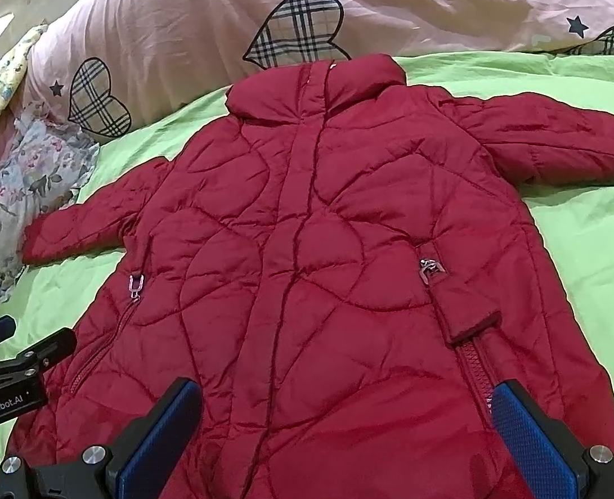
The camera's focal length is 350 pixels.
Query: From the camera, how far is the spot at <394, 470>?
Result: Looks like 15.5 cm.
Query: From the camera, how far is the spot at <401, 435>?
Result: Looks like 16.8 cm.
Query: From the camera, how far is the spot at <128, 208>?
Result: Looks like 44.4 cm.
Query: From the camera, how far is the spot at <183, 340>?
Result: Looks like 29.3 cm.
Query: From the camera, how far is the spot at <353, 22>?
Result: Looks like 46.4 cm.
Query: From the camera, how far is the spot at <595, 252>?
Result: Looks like 22.6 cm.
